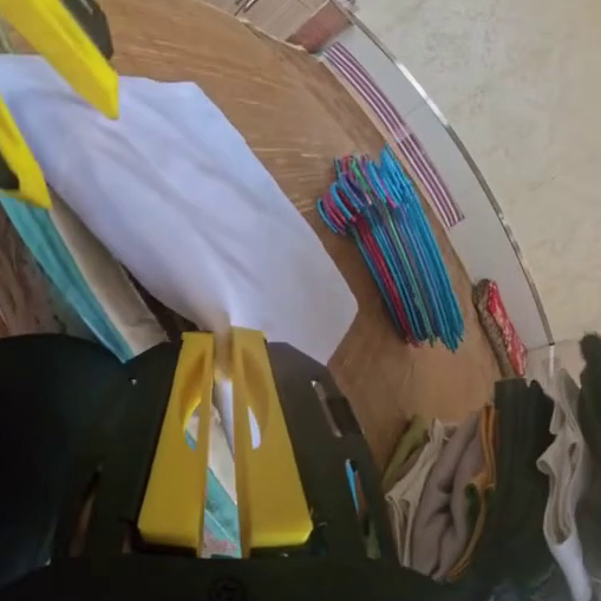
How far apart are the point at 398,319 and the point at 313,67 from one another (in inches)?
59.94

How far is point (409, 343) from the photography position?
69.8cm

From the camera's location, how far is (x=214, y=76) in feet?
1.878

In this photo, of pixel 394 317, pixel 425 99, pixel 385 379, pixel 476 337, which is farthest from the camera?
pixel 425 99

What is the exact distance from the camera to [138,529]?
1.97 inches

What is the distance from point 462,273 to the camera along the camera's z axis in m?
1.897

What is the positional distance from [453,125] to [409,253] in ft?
5.636

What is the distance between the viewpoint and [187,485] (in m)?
0.060

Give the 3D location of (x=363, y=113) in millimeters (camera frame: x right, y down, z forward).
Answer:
(406, -1091, 1823)

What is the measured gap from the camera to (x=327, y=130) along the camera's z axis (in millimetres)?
990

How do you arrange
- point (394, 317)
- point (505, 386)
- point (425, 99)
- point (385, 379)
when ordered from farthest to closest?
point (425, 99) → point (394, 317) → point (385, 379) → point (505, 386)

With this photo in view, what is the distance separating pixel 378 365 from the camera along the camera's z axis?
1.796ft

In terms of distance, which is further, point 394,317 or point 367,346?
point 394,317

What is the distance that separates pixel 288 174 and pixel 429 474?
1.737 ft

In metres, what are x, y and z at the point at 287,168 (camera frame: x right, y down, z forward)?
(-0.017, -0.243, 0.592)

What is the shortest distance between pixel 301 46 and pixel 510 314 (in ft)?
6.774

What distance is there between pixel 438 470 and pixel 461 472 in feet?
0.115

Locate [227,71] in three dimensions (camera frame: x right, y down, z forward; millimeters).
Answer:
(-135, -513, 637)

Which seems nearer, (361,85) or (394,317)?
(394,317)

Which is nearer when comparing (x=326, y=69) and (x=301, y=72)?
(x=301, y=72)

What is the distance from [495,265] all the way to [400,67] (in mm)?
1328

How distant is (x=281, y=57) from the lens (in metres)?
1.169

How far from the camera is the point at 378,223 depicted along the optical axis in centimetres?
63.1
